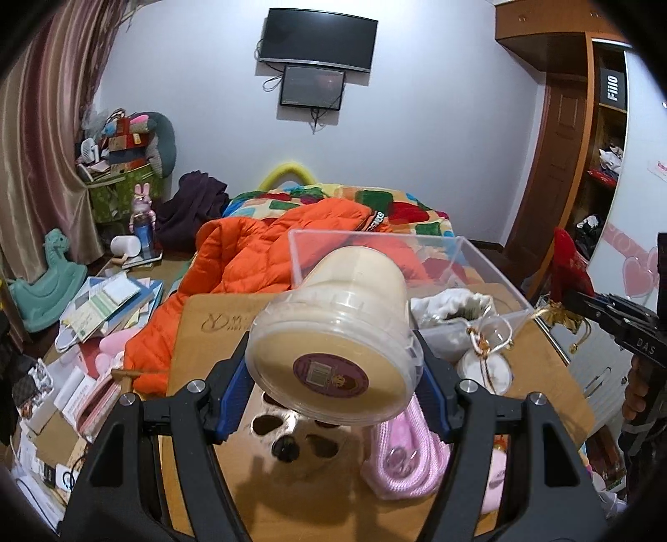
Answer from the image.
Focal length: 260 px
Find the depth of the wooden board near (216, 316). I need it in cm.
25.7 centimeters, roughly.
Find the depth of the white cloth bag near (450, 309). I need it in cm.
22.1 centimeters, roughly.
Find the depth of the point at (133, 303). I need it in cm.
54.3 centimeters, roughly.
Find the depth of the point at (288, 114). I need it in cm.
146.6 centimeters, roughly.
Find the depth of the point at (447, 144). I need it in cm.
170.7 centimeters, roughly.
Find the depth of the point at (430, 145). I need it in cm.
170.5 centimeters, roughly.
